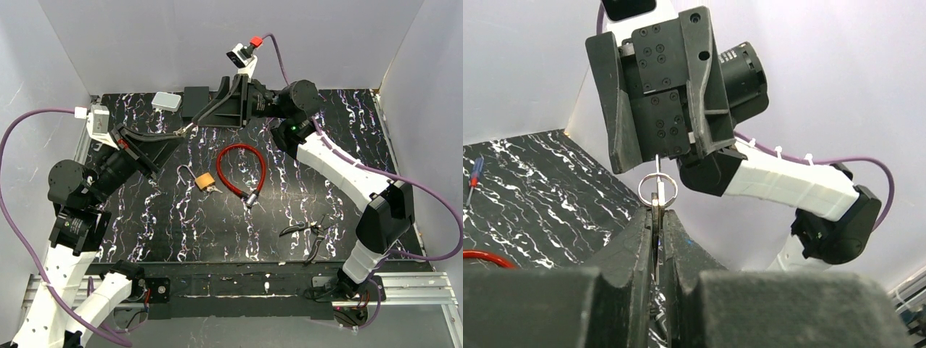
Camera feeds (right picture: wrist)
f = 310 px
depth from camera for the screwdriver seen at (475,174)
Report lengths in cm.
66.5 centimetres.
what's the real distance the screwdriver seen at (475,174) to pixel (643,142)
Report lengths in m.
0.627 metres.
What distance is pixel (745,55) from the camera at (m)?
0.304 metres.
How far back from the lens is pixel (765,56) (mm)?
743 millimetres.
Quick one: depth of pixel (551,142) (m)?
0.934 metres.
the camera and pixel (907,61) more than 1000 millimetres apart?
No.
